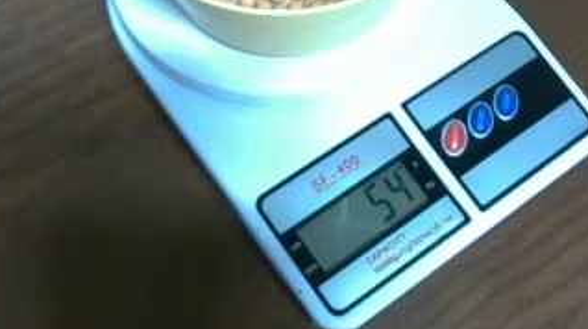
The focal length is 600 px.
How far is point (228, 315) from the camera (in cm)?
23.8
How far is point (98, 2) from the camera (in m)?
0.286
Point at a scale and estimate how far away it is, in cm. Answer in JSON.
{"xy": [378, 143], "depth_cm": 24.5}
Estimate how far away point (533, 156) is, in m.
0.251
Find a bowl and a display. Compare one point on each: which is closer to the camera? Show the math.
Bowl: at (280, 32), depth ≈ 21.3 cm
Display: at (381, 202), depth ≈ 23.8 cm
Compare the depths: 21.3 < 23.8
Closer to the camera: bowl
